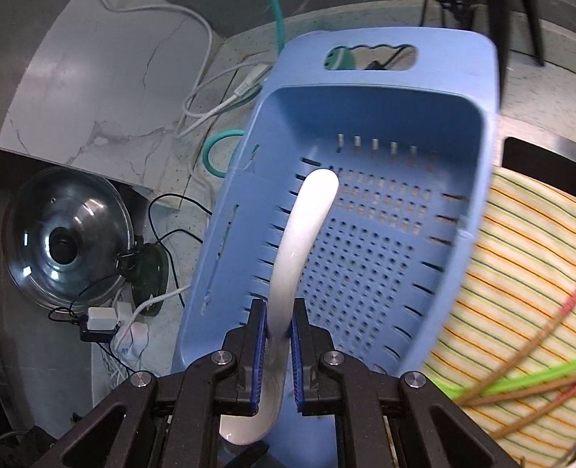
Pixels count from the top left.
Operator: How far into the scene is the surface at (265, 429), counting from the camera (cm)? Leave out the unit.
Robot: 12.8
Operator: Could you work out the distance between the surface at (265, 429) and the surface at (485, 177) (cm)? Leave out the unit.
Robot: 18.4
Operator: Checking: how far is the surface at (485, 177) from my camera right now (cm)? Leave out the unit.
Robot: 10.1
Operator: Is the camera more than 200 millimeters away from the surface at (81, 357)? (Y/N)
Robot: Y.
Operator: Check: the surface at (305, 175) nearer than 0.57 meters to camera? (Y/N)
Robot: Y.
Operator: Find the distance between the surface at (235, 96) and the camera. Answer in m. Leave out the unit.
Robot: 0.264
